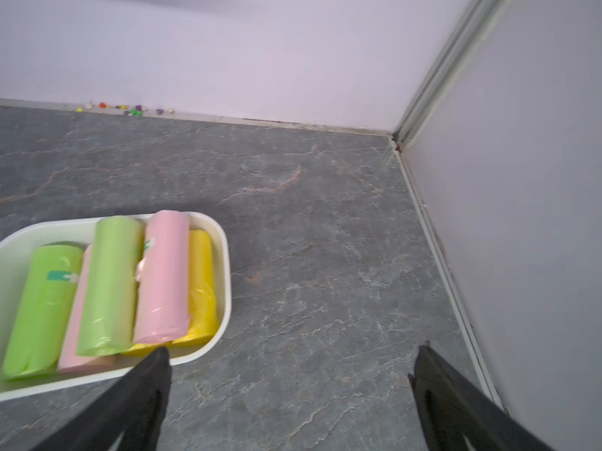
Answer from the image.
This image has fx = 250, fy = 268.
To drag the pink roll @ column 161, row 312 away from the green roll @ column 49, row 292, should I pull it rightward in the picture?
yes
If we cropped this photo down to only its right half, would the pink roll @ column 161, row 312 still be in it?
no
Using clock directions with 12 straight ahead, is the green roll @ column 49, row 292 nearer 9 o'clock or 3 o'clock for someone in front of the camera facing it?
3 o'clock
